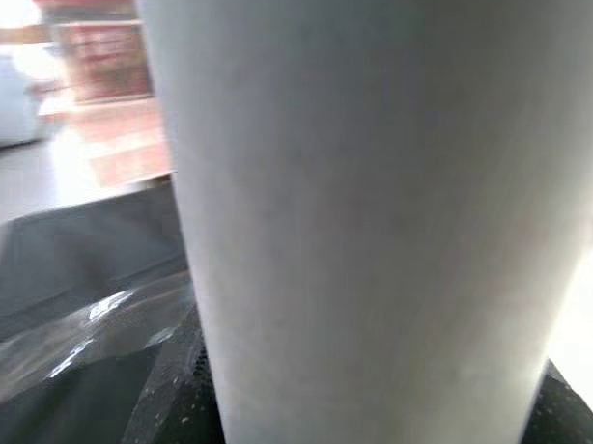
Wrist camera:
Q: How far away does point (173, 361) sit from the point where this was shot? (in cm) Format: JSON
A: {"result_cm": 6.6}
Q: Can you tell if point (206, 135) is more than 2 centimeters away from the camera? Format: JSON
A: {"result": true}
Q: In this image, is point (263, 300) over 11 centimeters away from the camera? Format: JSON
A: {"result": false}
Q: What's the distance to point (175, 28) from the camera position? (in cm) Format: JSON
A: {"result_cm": 4.4}
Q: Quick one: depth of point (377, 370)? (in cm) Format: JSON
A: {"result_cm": 5.3}
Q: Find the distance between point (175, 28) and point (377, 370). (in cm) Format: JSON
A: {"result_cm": 5.0}
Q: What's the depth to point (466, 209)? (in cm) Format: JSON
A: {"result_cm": 4.3}
